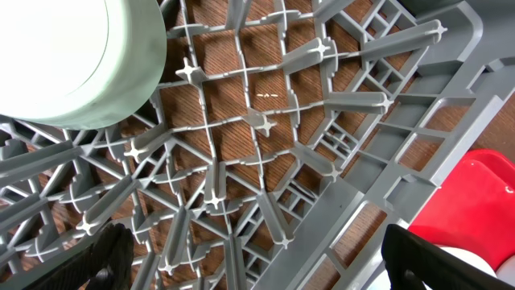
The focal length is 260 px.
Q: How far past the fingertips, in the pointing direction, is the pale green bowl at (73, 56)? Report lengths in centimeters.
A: 6.1 cm
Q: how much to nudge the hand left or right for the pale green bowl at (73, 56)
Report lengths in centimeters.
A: left by 8.9 cm
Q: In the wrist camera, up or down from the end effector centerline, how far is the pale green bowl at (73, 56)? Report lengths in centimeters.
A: up by 5.6 cm
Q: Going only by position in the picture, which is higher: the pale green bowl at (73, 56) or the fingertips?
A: the pale green bowl at (73, 56)
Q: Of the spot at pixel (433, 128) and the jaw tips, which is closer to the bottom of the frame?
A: the jaw tips
